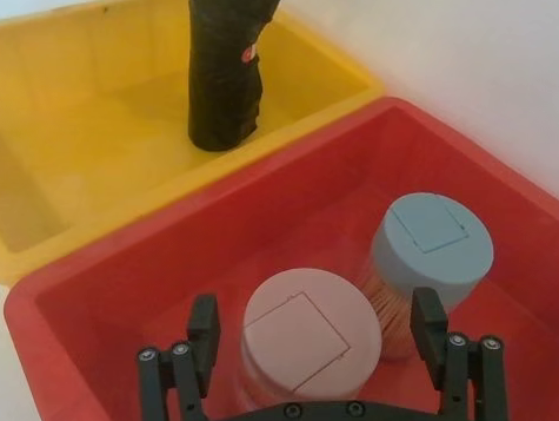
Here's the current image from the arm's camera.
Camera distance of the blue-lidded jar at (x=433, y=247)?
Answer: around 195 millimeters
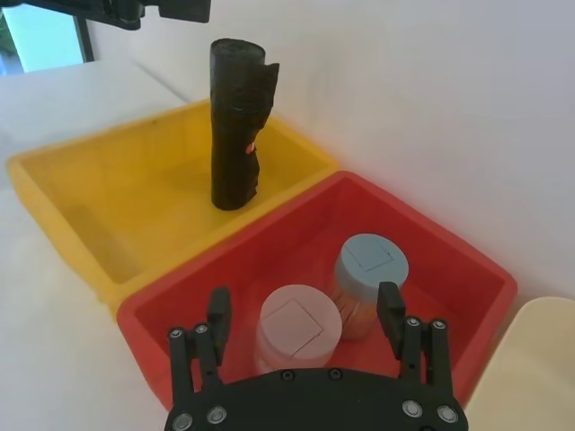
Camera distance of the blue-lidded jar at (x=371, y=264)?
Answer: around 251 millimeters
